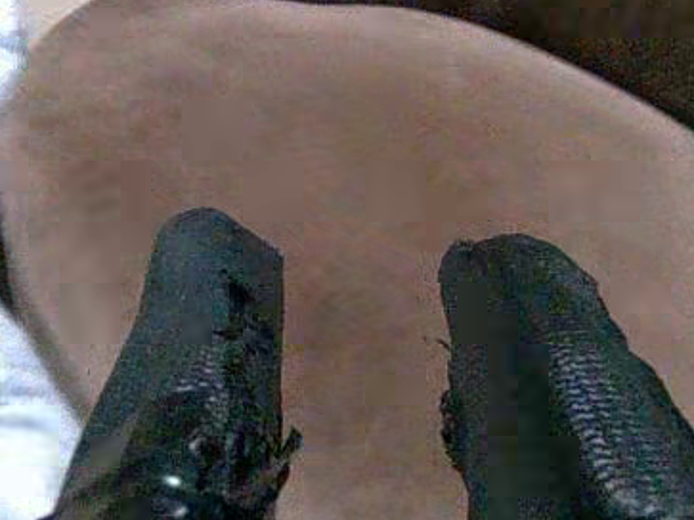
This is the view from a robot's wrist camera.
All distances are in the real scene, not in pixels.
What is the direct line distance between pixel x=587, y=327 and pixel x=687, y=207? No need to be exact.
520 millimetres
What is the direct line distance between pixel x=184, y=92 and pixel x=96, y=276? No need to be exact.
153 millimetres
What is the direct line distance between pixel x=27, y=478 and pixel x=352, y=369? No need to be exact.
154 millimetres
